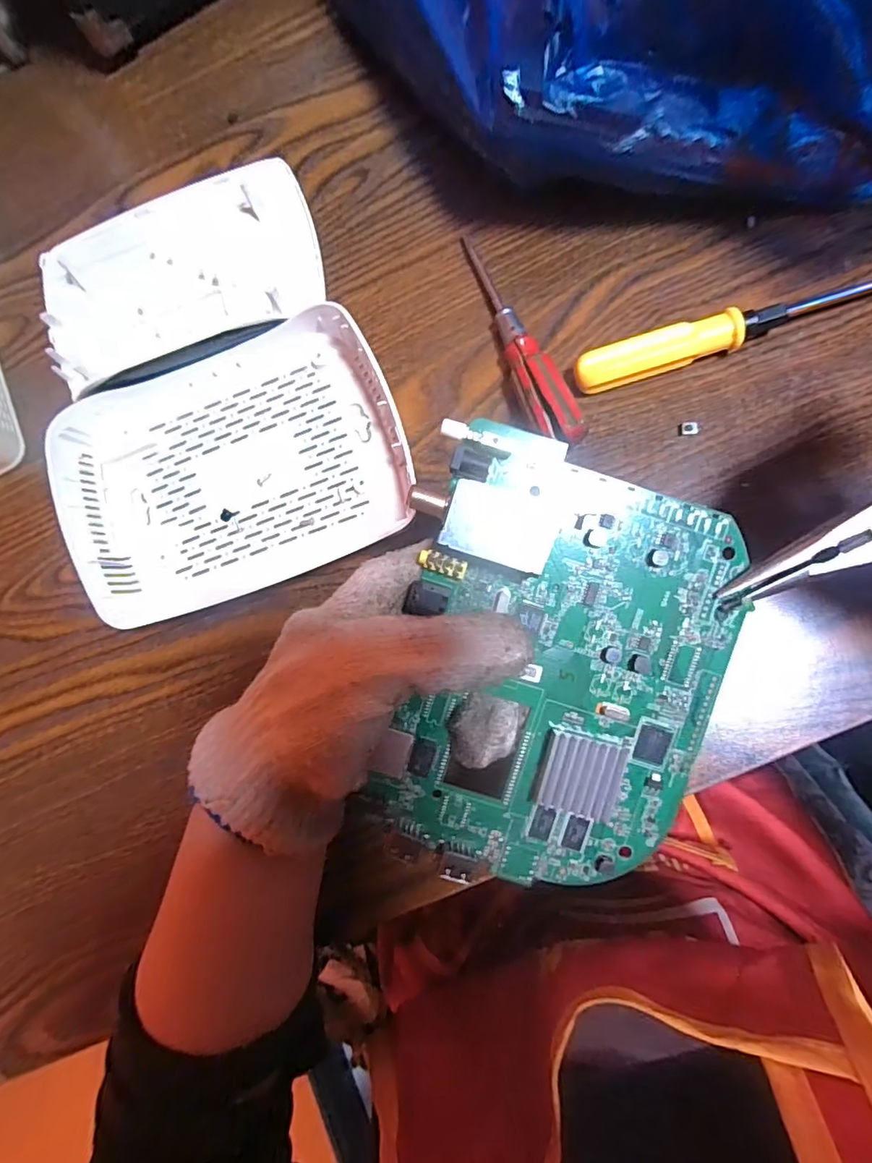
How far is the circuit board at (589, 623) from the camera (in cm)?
19.1
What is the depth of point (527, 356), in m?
0.266
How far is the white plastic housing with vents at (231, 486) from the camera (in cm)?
28.2
